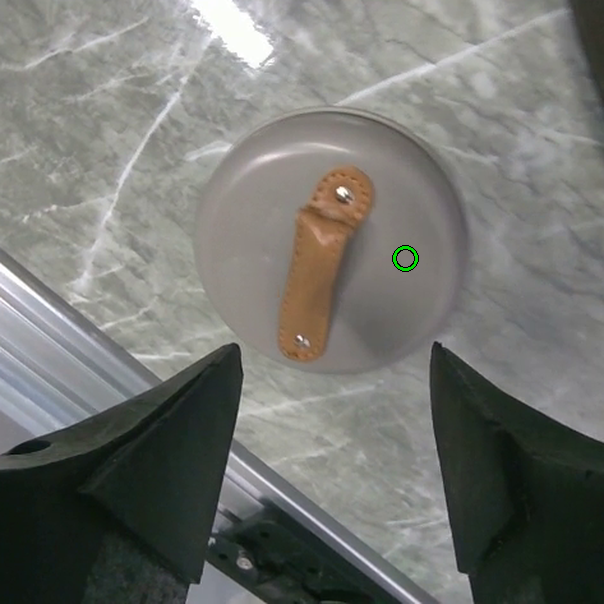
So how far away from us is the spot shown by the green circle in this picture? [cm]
About 18 cm.
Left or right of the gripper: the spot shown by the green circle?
I'm going with right.
